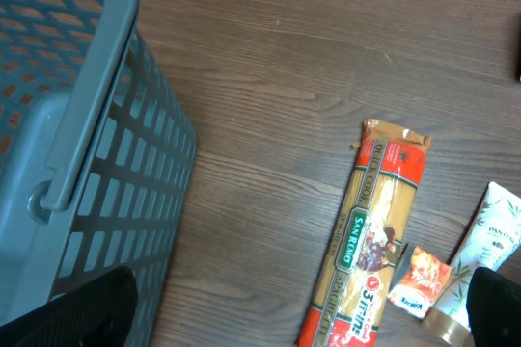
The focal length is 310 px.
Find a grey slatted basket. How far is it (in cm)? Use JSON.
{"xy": [91, 134], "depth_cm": 16.0}
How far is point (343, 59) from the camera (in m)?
0.46
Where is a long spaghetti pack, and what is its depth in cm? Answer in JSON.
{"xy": [366, 247], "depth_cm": 37.3}
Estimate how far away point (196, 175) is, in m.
0.42
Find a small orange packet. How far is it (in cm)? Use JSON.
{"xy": [422, 274], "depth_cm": 37.2}
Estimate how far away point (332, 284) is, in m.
0.37
